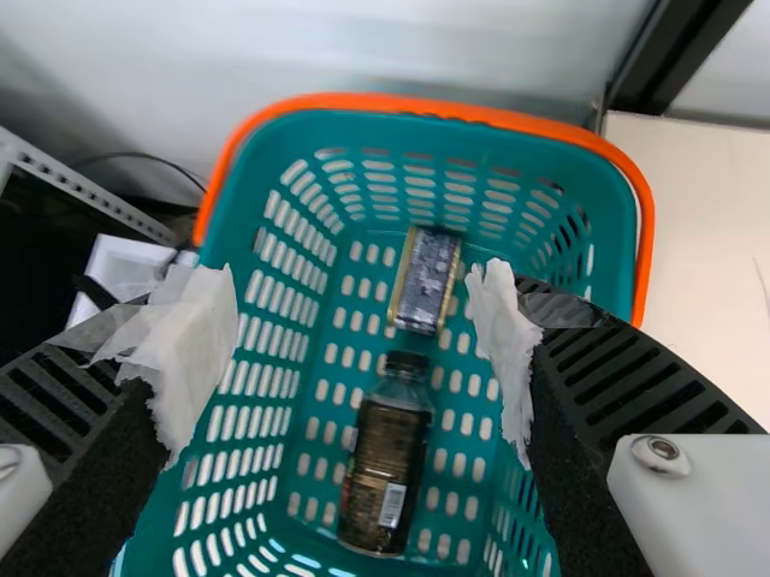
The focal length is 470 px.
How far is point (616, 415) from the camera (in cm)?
8.0
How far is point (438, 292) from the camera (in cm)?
42.6
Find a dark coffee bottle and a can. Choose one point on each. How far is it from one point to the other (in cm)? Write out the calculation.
Dark coffee bottle: at (388, 462), depth ≈ 38.3 cm
Can: at (427, 280), depth ≈ 42.9 cm
Gap in the image plane ≈ 15.3 cm
Depth gap = 42.9 − 38.3 = 4.6 cm
Total distance = √(gap in the image plane² + depth gap²) = √(15.3² + 4.6²) = 16.0 cm
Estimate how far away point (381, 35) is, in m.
0.407
